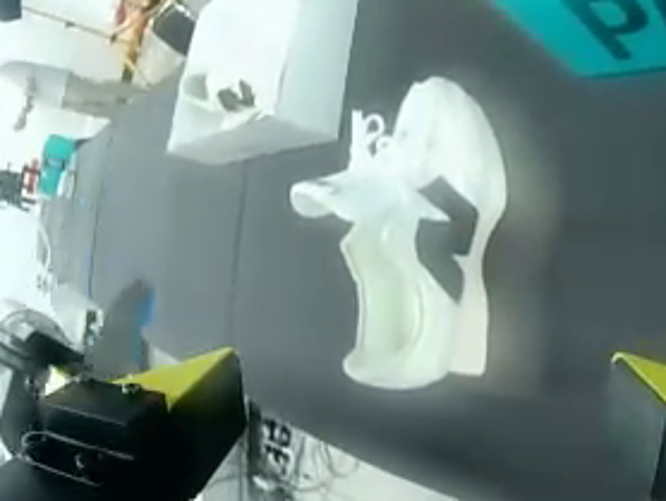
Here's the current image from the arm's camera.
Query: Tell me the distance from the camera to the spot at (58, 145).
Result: The range from the camera to the spot at (58, 145) is 106.7 inches.
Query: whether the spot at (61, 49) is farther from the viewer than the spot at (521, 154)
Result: Yes.
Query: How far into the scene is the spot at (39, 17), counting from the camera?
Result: The camera sees the spot at (39, 17) at a depth of 147.6 inches.
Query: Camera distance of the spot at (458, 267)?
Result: By my estimate, the spot at (458, 267) is 16.7 inches from the camera.
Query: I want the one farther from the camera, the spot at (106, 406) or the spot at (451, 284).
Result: Checking the spot at (106, 406) against the spot at (451, 284), the farther from the camera turns out to be the spot at (451, 284).
